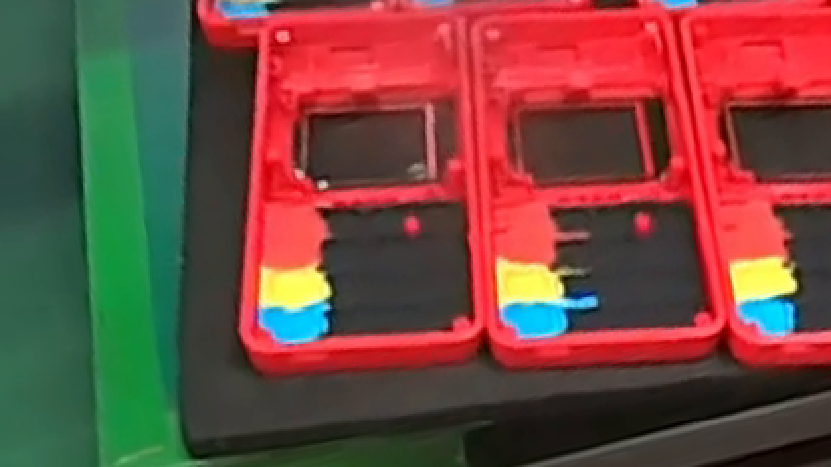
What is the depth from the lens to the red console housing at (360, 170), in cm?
38.7
